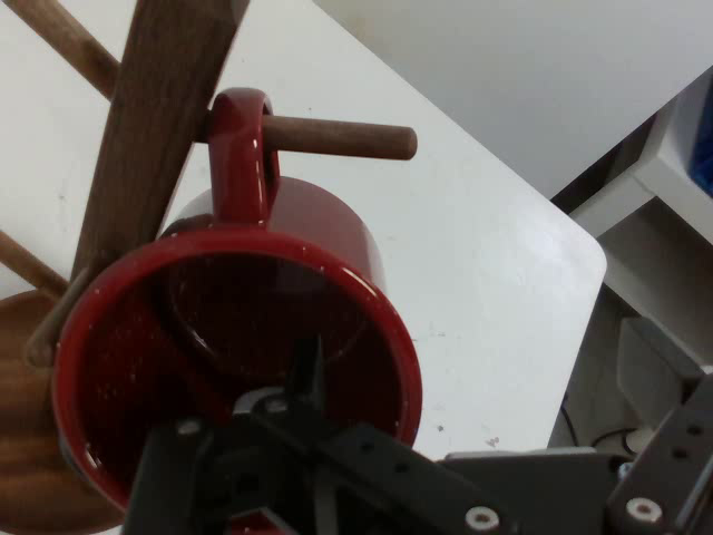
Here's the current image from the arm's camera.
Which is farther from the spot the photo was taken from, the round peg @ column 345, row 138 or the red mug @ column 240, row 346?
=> the red mug
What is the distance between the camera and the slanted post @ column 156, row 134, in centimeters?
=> 18.9 centimetres
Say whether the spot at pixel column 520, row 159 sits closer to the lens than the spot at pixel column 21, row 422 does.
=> nope
